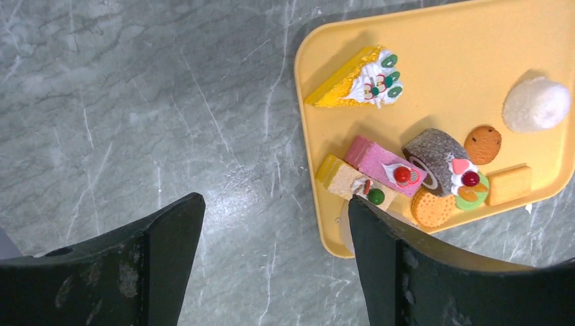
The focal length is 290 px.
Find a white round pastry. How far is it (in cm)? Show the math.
Position in the image: (538, 102)
Endpoints: (529, 79), (542, 130)
Span in pixels = √((542 − 529)² + (130 − 79)²) = 53 px
Real span ≈ 5.2 cm
Distance = focal length × real span ÷ span in pixels = 290 × 5.2 ÷ 53 = 28.5 cm
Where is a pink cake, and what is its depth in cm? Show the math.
Position in the image: (386, 168)
Endpoints: (377, 180), (392, 153)
Span in pixels = √((392 − 377)² + (180 − 153)²) = 31 px
Real span ≈ 2.7 cm
Distance = focal length × real span ÷ span in pixels = 290 × 2.7 ÷ 31 = 25.3 cm
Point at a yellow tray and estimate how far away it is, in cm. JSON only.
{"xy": [472, 45], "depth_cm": 27.4}
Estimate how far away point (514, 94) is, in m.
0.293
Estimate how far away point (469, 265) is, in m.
0.065
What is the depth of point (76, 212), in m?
0.243
